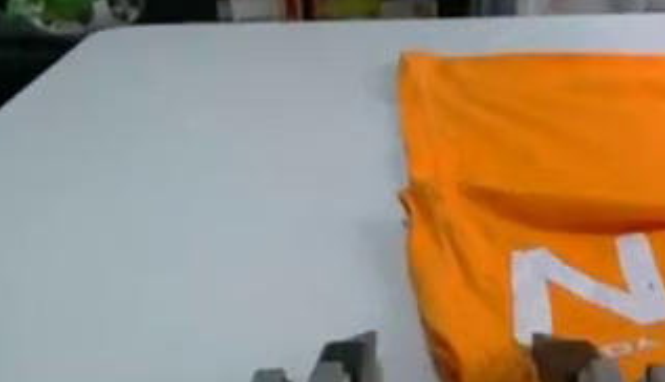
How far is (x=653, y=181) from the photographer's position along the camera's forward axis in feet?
1.074

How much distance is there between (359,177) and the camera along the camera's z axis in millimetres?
359

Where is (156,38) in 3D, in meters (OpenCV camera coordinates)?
(-0.144, -0.126, 0.594)

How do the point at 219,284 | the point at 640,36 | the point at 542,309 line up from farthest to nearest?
the point at 640,36, the point at 219,284, the point at 542,309

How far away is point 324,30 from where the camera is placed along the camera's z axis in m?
0.588

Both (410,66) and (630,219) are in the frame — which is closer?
(630,219)

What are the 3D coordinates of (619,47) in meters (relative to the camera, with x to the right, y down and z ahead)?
(0.222, -0.111, 0.509)

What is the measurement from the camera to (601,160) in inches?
13.77

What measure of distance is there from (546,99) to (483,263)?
186mm

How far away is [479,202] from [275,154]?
125 mm

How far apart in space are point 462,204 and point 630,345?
0.109 m

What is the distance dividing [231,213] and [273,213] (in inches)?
0.80

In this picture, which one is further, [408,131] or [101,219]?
[408,131]

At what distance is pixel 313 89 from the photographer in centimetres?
47.1

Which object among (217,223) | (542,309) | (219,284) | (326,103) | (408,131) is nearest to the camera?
(542,309)

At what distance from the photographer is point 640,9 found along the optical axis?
148.6 cm

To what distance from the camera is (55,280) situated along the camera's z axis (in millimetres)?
302

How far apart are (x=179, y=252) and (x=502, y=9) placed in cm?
141.8

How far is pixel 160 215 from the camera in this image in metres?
0.342

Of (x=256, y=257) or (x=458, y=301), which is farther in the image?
(x=256, y=257)

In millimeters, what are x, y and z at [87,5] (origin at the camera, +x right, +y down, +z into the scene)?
(-556, -426, 1662)

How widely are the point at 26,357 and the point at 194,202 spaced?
0.367 ft

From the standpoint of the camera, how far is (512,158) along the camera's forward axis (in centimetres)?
35.8
